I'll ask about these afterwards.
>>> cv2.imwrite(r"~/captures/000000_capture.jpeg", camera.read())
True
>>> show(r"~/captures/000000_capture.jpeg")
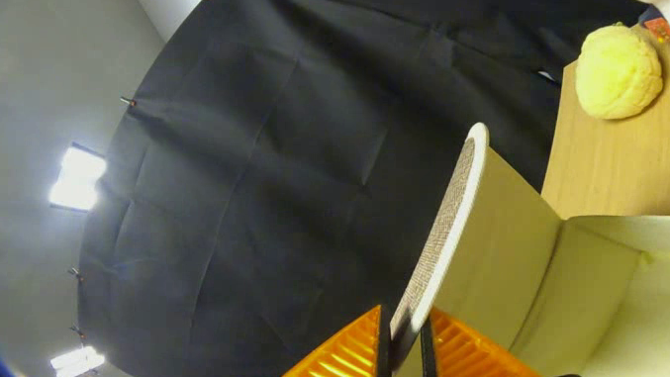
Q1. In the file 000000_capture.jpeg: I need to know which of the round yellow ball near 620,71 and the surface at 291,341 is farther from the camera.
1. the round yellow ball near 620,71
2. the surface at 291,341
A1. 2

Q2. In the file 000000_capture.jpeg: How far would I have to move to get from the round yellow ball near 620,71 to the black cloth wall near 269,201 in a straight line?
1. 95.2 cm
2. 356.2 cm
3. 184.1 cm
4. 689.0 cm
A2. 1

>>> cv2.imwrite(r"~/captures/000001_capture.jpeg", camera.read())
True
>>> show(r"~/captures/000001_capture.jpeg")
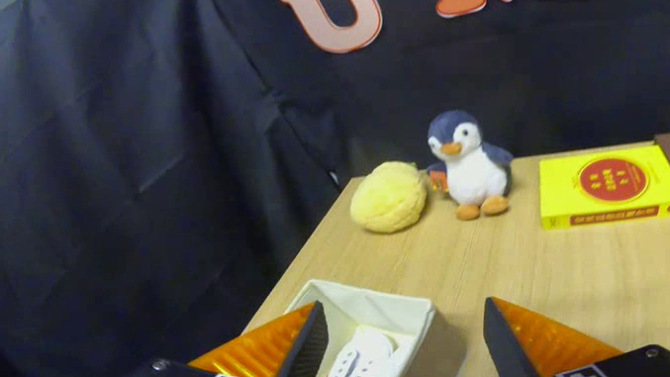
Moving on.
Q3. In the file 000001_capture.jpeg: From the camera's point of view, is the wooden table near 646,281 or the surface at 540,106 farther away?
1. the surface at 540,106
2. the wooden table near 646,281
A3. 1

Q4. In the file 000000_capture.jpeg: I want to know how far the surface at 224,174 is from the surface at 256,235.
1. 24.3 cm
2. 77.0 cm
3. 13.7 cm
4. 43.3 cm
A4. 1

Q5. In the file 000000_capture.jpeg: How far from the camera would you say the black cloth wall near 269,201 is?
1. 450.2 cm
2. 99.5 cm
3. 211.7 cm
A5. 2

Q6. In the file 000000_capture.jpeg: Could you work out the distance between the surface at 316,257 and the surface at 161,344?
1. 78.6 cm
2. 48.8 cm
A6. 1

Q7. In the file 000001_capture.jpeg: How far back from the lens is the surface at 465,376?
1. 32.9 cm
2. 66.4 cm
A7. 1

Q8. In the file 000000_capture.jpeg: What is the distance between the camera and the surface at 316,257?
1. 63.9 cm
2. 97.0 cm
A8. 2

